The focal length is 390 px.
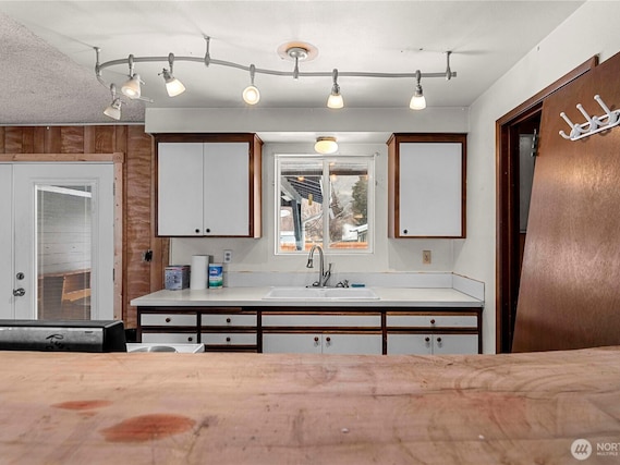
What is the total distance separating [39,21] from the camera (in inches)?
72.4

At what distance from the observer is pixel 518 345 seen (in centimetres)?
173

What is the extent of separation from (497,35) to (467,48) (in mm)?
167

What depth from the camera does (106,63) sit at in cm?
214

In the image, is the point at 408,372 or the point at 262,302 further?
the point at 262,302

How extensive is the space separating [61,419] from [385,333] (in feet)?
8.08

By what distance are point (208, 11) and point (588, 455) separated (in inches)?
76.9

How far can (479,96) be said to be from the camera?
108 inches

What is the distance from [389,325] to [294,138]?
1729mm

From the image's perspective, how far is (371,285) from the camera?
3373mm

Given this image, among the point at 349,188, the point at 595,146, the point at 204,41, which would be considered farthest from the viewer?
the point at 349,188

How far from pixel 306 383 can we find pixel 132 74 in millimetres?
2116

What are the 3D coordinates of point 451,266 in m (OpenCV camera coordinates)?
(1.23, 0.29, 3.34)

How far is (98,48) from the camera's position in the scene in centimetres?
210

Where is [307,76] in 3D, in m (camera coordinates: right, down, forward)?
(-0.01, -0.95, 2.37)

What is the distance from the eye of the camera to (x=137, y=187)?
11.7 ft

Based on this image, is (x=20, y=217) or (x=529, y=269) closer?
(x=529, y=269)

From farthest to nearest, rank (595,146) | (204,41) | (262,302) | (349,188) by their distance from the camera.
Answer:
1. (349,188)
2. (262,302)
3. (204,41)
4. (595,146)

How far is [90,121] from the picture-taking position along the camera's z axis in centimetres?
354

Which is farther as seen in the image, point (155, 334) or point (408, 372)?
point (155, 334)

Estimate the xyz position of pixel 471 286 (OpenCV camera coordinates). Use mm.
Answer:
(1192, 402, 2831)

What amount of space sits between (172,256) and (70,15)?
206 centimetres

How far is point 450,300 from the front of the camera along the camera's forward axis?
269 cm
